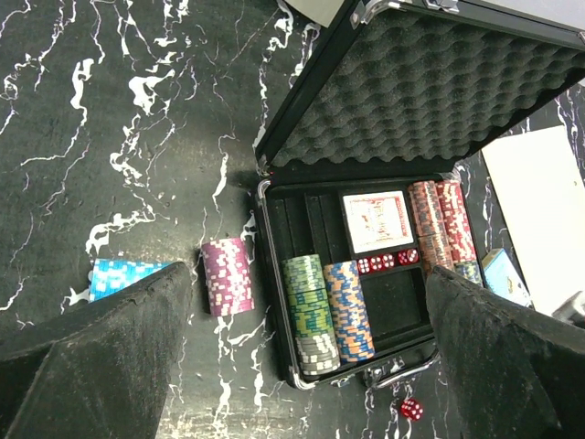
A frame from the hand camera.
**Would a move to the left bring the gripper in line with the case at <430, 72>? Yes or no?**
No.

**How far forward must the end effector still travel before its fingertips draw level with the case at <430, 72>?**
23 cm.

